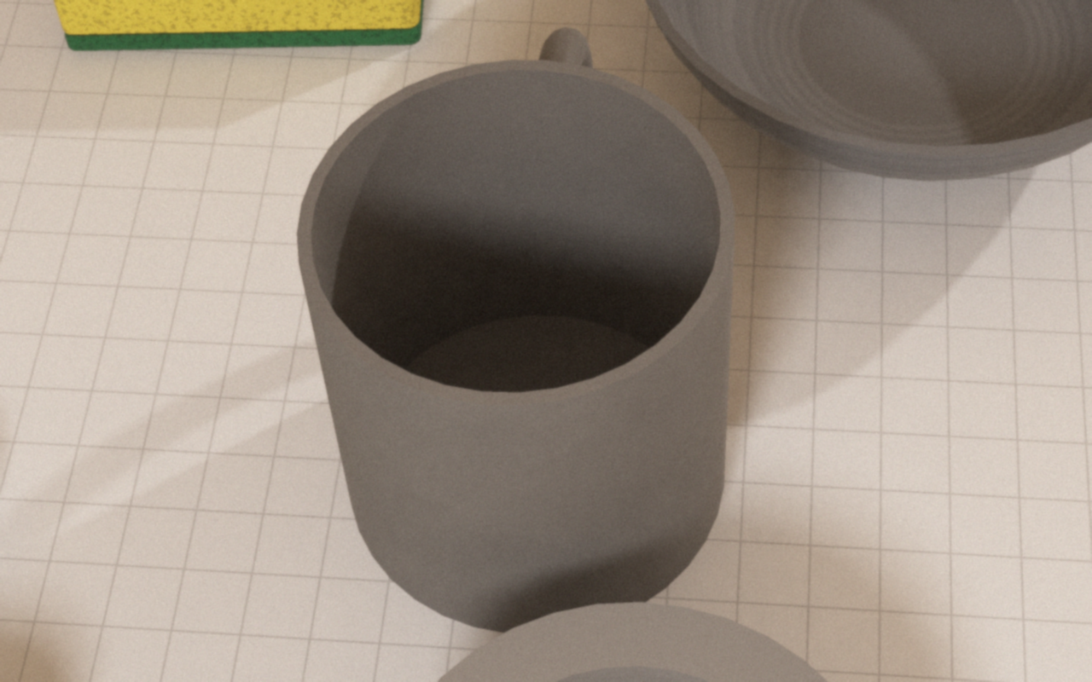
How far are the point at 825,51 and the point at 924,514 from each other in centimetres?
14.6

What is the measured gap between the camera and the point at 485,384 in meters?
0.560

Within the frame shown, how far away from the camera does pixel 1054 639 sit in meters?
0.518

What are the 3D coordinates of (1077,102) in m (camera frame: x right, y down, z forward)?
(0.140, -0.063, 0.596)

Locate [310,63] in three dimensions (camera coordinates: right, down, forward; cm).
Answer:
(-6.6, -7.7, 63.0)

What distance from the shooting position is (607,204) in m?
0.528

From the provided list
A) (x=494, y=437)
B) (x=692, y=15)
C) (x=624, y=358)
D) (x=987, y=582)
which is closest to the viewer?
(x=494, y=437)

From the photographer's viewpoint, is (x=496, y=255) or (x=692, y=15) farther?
(x=692, y=15)

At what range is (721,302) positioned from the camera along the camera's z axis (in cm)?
46.6

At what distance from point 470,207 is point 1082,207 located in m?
0.168

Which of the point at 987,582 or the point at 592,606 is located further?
the point at 987,582

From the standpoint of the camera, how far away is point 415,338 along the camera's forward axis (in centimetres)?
55.9

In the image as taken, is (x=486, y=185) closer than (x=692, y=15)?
Yes

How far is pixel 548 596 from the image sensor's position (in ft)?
1.672

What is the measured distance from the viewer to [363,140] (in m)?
0.492

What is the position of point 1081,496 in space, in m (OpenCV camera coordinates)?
(0.128, 0.037, 0.539)

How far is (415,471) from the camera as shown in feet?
1.566

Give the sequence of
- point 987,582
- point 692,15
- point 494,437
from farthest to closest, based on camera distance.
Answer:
point 692,15 → point 987,582 → point 494,437

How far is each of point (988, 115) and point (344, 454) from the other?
0.207 metres

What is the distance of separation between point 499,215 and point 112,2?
14.9cm

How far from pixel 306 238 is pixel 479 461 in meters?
0.059

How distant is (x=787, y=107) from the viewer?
0.604 meters

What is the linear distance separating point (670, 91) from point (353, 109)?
0.087 metres
